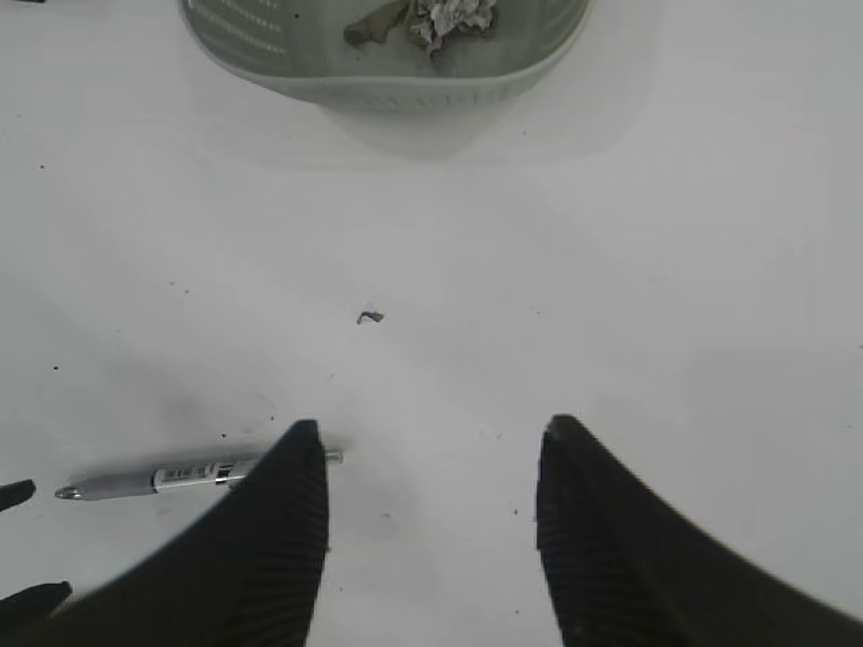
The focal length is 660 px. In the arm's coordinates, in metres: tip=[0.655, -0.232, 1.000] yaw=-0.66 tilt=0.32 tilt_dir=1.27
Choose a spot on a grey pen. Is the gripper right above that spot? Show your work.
Grey pen: pixel (225, 471)
Spot straight below the gripper: (467, 294)
Error right in the image ≈ -0.119 m
Error up in the image ≈ -0.088 m
Image right, in the arm's axes = (cos(yaw), sin(yaw)) = (cos(-0.66), sin(-0.66)) = (0.790, -0.613)
Image up, in the arm's axes = (-sin(yaw), cos(yaw)) = (0.613, 0.790)
Move = error right × image right + error up × image up = -0.119 × (0.790, -0.613) + (-0.088) × (0.613, 0.790) = (-0.148, 0.003) m
New position = tip + move = (0.655, -0.232) + (-0.148, 0.003) = (0.507, -0.229) m
Length of the move = √((-0.148)² + 0.003²) = 0.148 m
Lined up (within 0.02 m)? 0.148 ≥ 0.02, so no
